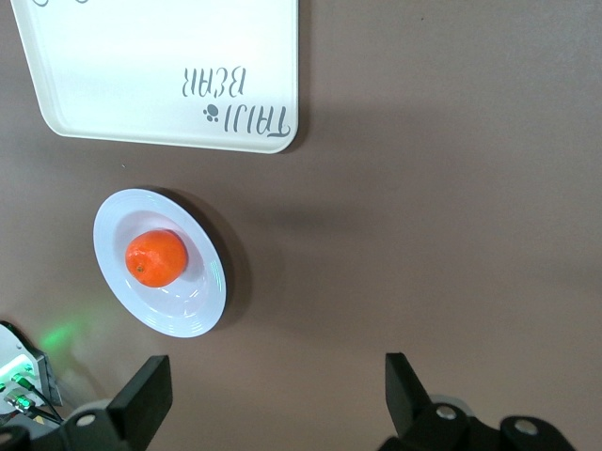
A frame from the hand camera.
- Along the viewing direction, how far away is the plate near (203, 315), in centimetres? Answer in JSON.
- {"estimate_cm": 48.8}
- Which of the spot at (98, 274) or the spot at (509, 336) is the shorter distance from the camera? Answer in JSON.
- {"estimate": "spot at (509, 336)"}
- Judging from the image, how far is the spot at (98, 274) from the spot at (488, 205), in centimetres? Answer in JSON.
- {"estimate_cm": 58.1}
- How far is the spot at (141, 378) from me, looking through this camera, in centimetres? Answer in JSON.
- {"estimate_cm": 12.8}
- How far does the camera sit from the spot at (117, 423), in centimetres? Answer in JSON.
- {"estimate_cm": 10.9}
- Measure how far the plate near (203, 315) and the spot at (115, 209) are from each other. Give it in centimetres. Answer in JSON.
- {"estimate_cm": 18.1}
